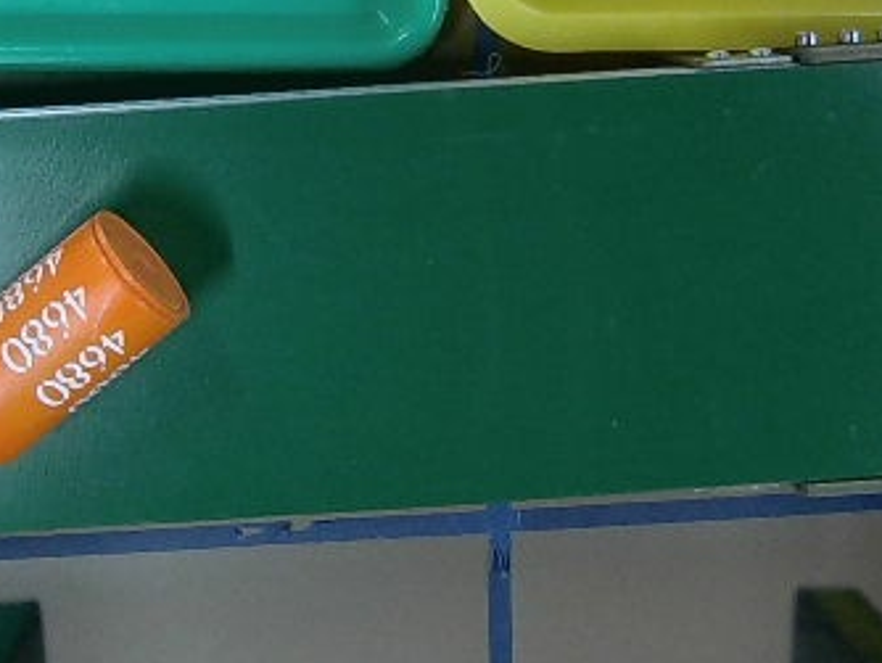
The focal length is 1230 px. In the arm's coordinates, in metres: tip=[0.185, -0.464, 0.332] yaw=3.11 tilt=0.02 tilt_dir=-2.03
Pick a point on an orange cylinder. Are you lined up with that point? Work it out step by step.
Orange cylinder: at (99, 299)
Spot straight below the gripper: (351, 272)
Offset right in the image ≈ -0.083 m
Offset up in the image ≈ -0.002 m
Image right, in the arm's axes = (cos(yaw), sin(yaw)) = (cos(3.11), sin(3.11)) = (-1.000, 0.032)
Image up, in the arm's axes = (-sin(yaw), cos(yaw)) = (-0.032, -1.000)
Move = offset right * image right + offset up * image up = -0.083 * (-1.000, 0.032) + (-0.002) * (-0.032, -1.000) = (0.083, -0.001) m
New position = tip + move = (0.185, -0.464) + (0.083, -0.001) = (0.268, -0.465) m
Length of the move = sqrt(0.083^2 + (-0.001)^2) = 0.083 m
Lined up (within 0.02 m)? 0.083 >= 0.02, so no
